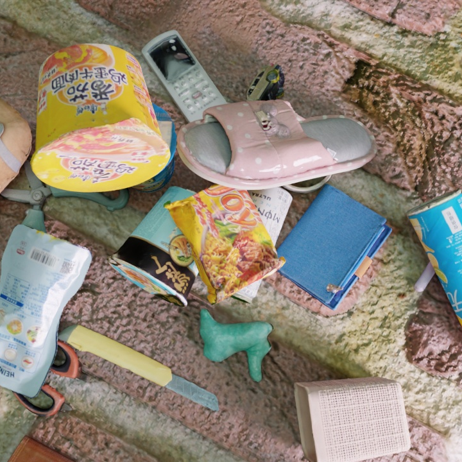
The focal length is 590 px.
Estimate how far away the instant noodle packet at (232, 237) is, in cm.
66.9
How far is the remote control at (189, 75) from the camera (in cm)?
78.8
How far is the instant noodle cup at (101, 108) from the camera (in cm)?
61.2
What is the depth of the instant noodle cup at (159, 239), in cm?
71.4
